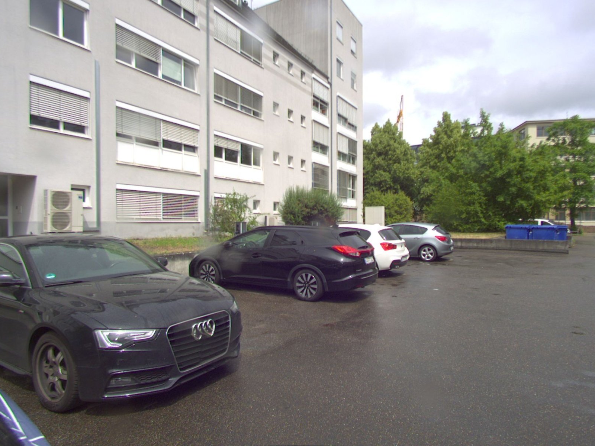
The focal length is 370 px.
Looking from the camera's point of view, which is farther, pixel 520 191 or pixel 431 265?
pixel 520 191

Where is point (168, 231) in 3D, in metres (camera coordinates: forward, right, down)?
(16.13, -5.59, 0.36)

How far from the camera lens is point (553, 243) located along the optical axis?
53.7 ft

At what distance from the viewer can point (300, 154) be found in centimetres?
2586

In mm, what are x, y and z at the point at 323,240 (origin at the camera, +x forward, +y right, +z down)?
(7241, 505, 336)

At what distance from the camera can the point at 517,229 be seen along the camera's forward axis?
21.1 metres

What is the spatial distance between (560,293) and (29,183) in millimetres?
15007

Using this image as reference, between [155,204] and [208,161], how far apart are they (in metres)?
3.67

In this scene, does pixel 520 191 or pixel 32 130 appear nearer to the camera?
pixel 32 130

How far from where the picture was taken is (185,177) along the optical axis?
55.6ft

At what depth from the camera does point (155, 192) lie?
51.1 ft

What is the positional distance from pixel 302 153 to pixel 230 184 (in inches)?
322

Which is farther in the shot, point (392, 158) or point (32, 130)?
point (392, 158)

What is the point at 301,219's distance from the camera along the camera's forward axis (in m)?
17.9

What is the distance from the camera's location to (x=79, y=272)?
4947 mm

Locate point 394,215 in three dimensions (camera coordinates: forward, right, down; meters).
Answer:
(28.93, 7.54, -0.55)

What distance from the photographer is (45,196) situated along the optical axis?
11652 mm

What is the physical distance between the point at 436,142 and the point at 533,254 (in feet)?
98.8

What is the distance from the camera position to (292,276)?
23.9 ft

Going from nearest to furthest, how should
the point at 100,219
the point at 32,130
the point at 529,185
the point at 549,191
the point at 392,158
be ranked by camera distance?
the point at 32,130 → the point at 100,219 → the point at 529,185 → the point at 549,191 → the point at 392,158

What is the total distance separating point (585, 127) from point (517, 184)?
105 ft

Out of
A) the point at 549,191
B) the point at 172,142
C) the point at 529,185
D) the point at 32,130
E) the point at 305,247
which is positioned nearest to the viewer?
the point at 305,247

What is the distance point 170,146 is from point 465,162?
66.5 feet
